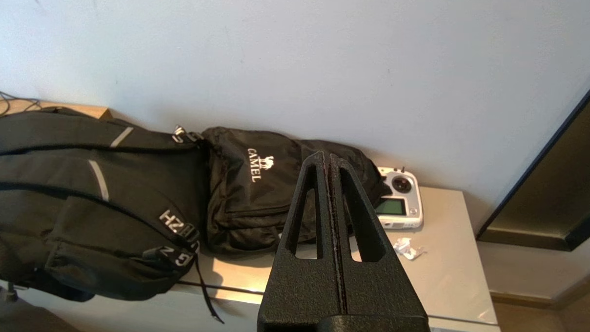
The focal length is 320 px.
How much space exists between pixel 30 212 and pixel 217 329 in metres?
0.479

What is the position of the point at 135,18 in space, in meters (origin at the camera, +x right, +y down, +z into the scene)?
(-0.299, -0.276, 0.604)

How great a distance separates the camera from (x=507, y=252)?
984 millimetres

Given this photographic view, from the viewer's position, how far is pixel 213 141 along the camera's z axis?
2.369 feet

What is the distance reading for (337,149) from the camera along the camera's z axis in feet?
2.394

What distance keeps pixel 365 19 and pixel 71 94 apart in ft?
2.277

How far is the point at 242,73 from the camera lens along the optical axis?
2.166 ft

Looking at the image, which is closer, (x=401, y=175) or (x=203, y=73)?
(x=203, y=73)

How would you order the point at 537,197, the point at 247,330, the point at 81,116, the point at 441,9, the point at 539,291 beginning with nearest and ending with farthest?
1. the point at 441,9
2. the point at 81,116
3. the point at 247,330
4. the point at 537,197
5. the point at 539,291

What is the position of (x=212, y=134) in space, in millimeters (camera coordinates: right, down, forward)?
(-191, -73, 735)

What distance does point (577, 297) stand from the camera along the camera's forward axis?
3.564 feet

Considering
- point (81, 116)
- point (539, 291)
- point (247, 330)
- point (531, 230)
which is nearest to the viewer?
point (81, 116)

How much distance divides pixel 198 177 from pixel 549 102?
28.04 inches

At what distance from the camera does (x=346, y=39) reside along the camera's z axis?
0.577 meters

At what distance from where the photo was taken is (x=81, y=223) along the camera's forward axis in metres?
0.484

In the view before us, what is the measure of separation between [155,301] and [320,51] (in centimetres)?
62.0

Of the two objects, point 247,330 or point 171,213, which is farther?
point 247,330

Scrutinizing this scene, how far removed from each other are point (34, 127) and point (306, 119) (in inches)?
20.03

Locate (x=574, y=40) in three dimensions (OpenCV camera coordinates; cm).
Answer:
(46.7, -20.9, 52.4)

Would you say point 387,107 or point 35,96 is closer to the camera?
point 387,107

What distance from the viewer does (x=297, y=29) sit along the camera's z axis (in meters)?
0.577

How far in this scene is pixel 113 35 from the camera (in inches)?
25.05

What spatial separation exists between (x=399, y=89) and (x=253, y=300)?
0.503 m
